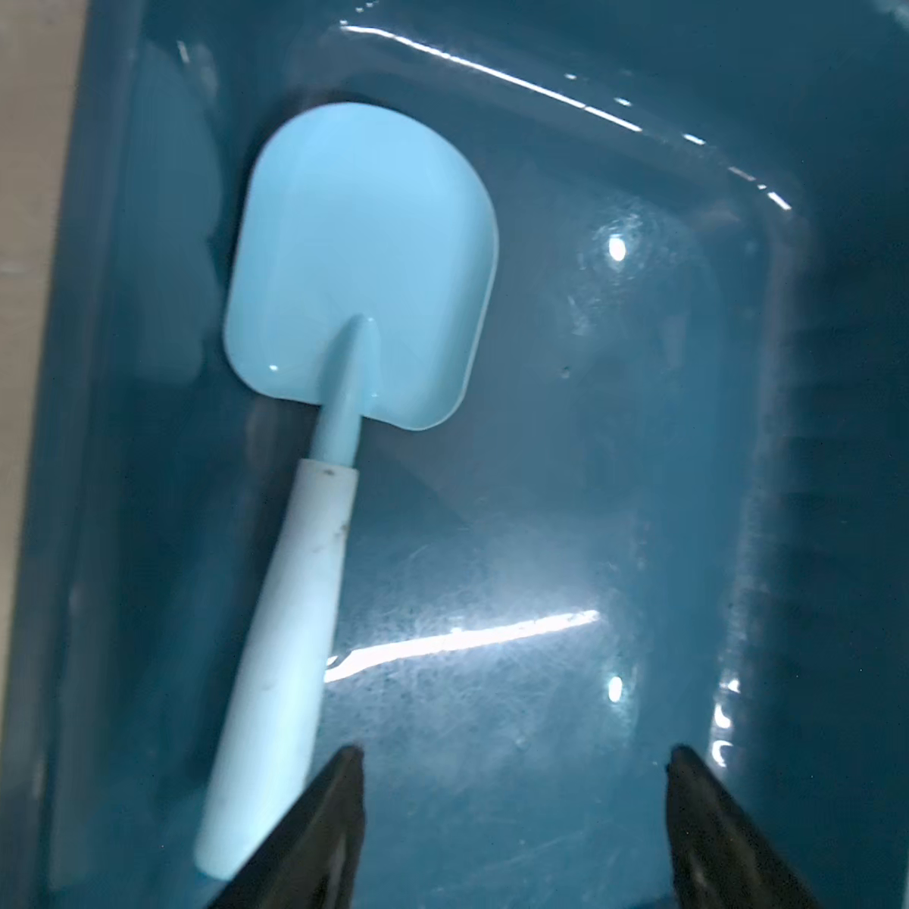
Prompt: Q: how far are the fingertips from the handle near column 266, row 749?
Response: 7.8 centimetres

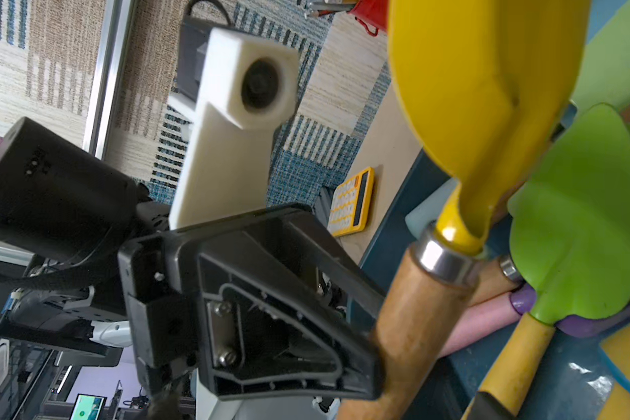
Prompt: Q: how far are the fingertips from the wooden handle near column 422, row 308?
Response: 3.8 centimetres

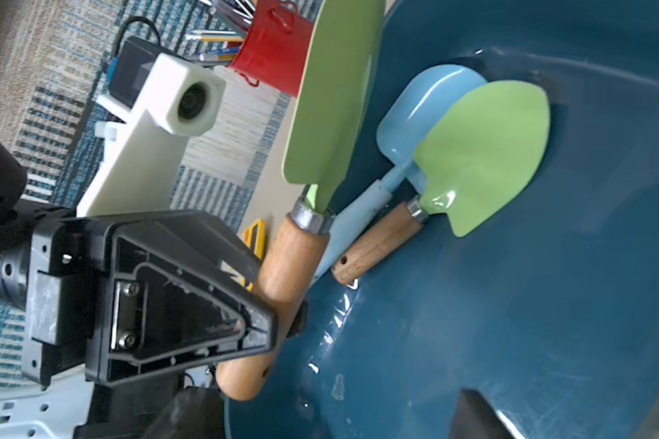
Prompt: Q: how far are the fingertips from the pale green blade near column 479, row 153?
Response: 22.6 centimetres

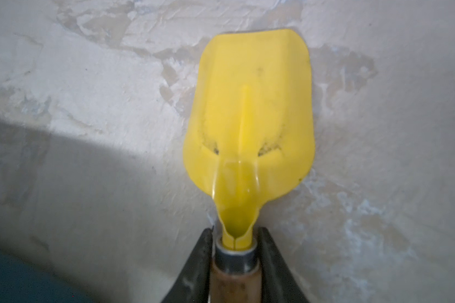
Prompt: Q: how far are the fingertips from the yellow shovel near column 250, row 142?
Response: 5.2 centimetres

